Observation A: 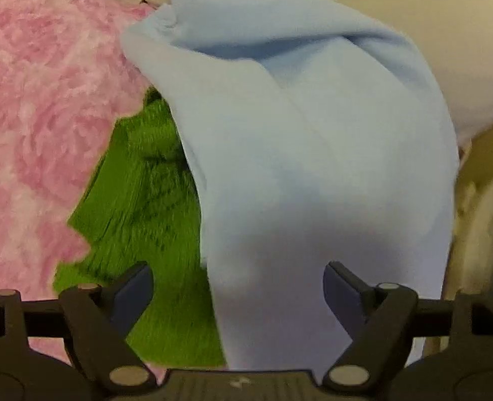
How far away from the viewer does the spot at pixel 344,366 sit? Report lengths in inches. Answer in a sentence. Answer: The spot at pixel 344,366 sits about 2.6 inches away.
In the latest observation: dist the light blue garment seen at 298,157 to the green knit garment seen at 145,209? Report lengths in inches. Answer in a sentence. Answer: I get 4.9 inches.
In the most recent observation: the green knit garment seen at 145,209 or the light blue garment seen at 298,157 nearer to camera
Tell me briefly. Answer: Closer: the light blue garment
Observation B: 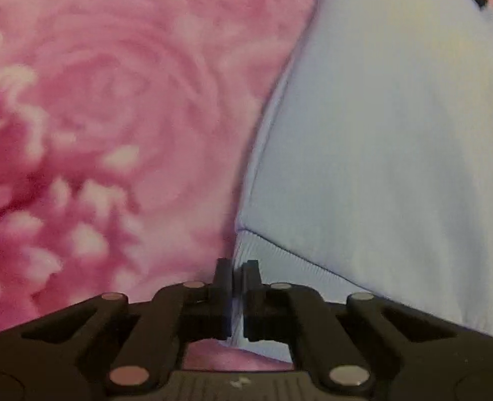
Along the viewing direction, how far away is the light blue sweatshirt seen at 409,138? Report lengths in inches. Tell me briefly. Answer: Roughly 9.7 inches from the viewpoint.
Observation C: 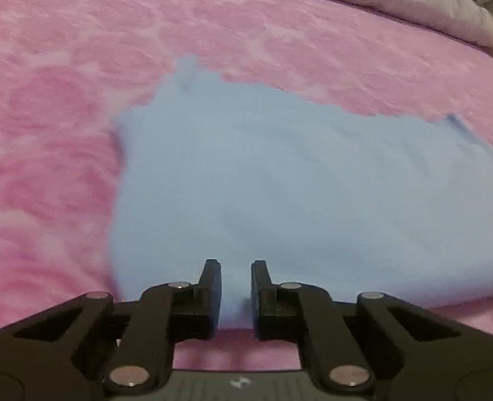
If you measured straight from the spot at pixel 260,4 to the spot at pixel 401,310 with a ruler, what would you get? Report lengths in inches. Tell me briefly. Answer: Straight line: 26.8 inches.
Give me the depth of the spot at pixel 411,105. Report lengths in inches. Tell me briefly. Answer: Somewhere near 19.8 inches.
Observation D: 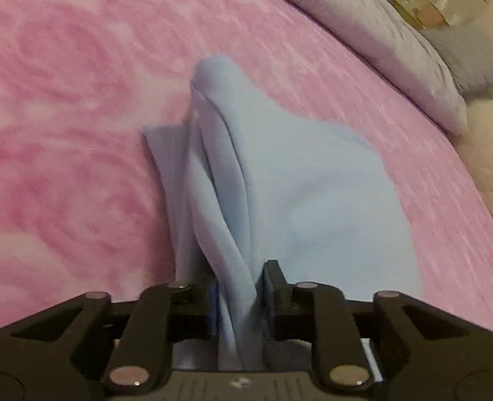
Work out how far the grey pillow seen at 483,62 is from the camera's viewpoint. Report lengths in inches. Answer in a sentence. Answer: I'd say 44.9 inches.
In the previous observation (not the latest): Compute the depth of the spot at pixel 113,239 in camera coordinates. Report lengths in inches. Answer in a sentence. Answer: I'd say 7.2 inches.
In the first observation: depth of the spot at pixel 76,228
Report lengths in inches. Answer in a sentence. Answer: The depth is 10.6 inches.
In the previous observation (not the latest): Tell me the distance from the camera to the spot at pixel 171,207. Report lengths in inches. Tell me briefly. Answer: Estimated at 8.1 inches.
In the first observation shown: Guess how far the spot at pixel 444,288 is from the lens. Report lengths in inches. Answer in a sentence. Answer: I'd say 15.4 inches.
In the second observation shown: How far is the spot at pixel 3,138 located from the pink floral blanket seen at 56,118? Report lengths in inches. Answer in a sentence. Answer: My estimate is 1.0 inches.
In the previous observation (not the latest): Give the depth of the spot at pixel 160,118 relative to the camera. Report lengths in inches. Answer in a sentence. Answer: That's 10.2 inches.
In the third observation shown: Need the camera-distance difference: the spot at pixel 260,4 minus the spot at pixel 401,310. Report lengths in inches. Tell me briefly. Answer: by 21.8 inches
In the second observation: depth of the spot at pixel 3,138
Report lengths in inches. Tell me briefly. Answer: Roughly 5.4 inches from the viewpoint.
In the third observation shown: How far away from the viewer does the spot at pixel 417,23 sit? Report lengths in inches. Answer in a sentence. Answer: The spot at pixel 417,23 sits about 37.3 inches away.
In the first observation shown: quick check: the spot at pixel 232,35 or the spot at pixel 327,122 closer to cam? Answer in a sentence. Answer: Pretty sure it's the spot at pixel 327,122.
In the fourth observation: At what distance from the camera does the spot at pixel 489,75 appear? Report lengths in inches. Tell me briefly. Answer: Somewhere near 44.5 inches.
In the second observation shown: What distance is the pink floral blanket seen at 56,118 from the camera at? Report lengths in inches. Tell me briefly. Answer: 5.9 inches or so.
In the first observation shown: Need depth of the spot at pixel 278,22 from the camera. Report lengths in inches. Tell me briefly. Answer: Looks like 10.7 inches.
